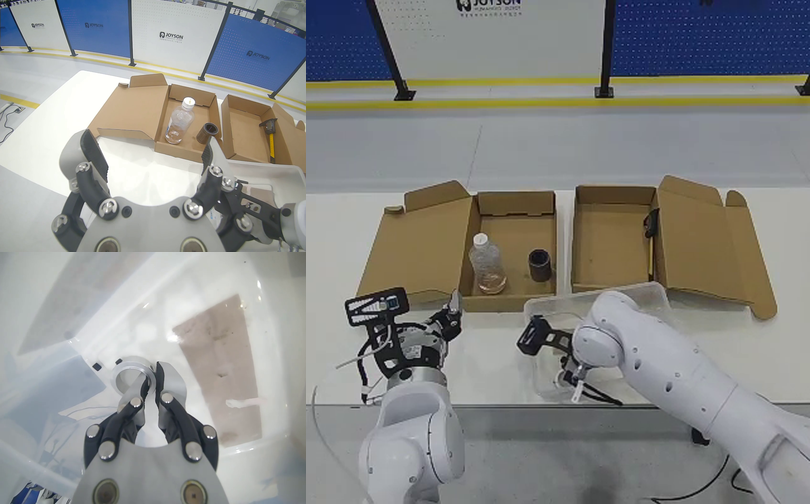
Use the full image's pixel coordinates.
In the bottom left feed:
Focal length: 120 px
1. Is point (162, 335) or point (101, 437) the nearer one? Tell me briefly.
Point (101, 437) is nearer.
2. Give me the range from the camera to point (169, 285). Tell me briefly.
It's 8.6 cm away.
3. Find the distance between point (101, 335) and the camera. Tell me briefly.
Estimated at 11.0 cm.
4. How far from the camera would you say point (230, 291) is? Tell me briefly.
Approximately 8.5 cm.
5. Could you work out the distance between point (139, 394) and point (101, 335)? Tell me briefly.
It comes to 6.8 cm.
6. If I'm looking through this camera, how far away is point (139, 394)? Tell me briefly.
Roughly 9.6 cm from the viewpoint.
